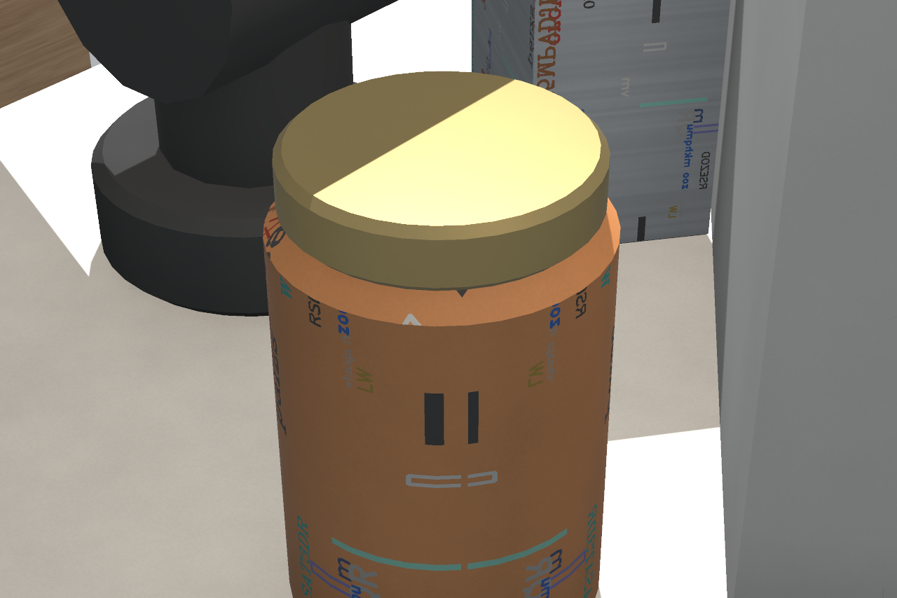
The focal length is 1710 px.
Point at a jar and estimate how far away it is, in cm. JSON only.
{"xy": [442, 339], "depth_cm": 33.6}
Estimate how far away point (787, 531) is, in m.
0.388
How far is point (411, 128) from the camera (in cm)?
36.0
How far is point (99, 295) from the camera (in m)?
0.533
